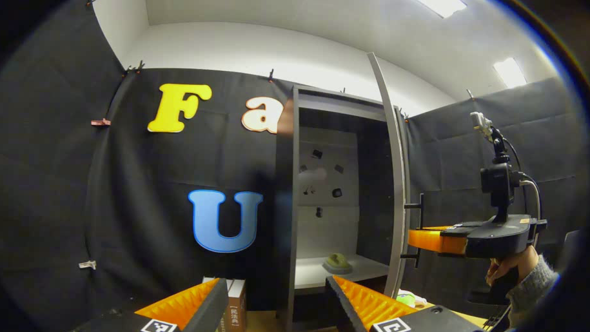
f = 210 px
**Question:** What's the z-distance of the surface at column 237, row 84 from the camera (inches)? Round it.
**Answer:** 41 in

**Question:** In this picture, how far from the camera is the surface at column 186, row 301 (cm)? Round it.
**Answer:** 9 cm

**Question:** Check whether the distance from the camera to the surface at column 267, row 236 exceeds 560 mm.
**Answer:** Yep

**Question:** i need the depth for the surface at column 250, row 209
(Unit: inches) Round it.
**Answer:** 35 in

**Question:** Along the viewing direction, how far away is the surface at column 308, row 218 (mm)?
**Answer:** 833 mm

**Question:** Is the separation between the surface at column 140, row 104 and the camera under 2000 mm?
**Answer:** Yep

